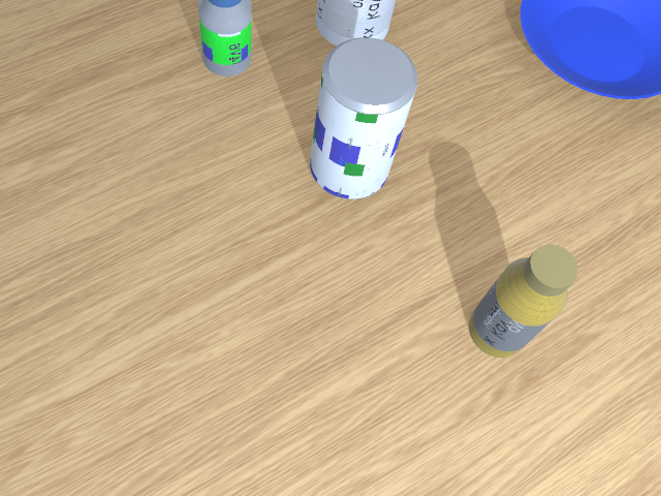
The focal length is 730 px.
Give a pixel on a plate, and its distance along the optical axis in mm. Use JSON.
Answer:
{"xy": [611, 43], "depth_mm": 693}

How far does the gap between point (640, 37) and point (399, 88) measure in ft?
1.10

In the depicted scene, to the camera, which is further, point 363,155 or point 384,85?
point 363,155

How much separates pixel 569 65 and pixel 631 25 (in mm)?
88

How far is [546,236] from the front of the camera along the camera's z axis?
0.60 m

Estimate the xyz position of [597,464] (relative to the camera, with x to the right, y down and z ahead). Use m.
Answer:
(0.188, 0.152, 0.519)

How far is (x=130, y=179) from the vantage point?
0.58 metres

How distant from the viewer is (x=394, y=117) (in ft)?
1.64

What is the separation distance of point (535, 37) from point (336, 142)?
0.26 m

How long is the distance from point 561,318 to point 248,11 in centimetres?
34.6

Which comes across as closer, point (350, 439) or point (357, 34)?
point (350, 439)

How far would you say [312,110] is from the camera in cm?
63.0

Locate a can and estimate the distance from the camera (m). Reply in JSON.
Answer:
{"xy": [360, 116], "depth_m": 0.491}

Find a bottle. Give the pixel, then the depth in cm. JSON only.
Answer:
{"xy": [523, 301], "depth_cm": 47.1}

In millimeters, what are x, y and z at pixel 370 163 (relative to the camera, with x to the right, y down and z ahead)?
(30, -63, 545)

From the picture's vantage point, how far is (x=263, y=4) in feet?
2.22

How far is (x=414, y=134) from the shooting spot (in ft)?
2.06

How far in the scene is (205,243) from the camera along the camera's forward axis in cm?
56.4

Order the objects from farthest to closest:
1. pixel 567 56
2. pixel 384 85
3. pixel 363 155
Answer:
1. pixel 567 56
2. pixel 363 155
3. pixel 384 85

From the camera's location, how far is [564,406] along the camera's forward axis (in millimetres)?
535
